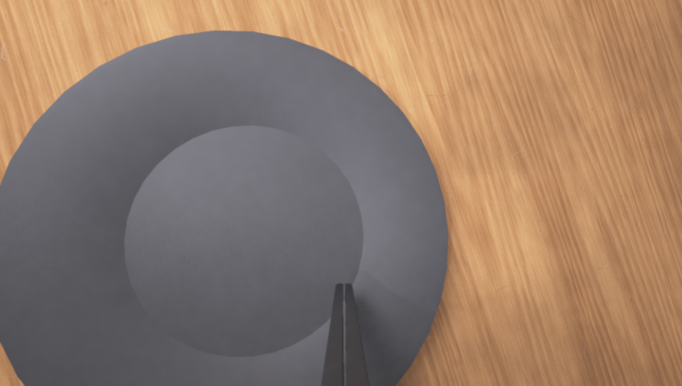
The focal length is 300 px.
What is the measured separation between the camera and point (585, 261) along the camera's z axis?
7.12 inches

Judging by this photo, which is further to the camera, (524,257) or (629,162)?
(629,162)

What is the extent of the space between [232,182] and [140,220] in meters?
0.041

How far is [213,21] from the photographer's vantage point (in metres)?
0.147

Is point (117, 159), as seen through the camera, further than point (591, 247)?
No

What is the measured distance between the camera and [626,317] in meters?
0.184

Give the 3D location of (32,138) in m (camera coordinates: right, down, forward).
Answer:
(-0.119, -0.021, 0.115)

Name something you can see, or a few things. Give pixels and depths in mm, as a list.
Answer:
- plate (217, 221): 136 mm

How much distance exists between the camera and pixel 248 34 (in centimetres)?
13.5

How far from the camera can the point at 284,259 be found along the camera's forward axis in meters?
0.141

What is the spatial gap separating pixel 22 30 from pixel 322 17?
13.4 cm

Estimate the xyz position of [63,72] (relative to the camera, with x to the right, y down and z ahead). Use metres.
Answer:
(-0.123, -0.053, 0.132)

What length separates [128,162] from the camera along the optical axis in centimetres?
12.8

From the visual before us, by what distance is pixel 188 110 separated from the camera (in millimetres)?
133

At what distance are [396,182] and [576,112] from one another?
0.443 ft

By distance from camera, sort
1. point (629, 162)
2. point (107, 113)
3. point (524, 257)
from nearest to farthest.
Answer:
point (107, 113) < point (524, 257) < point (629, 162)

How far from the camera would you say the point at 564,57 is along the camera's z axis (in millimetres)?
190

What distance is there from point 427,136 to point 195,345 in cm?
15.2
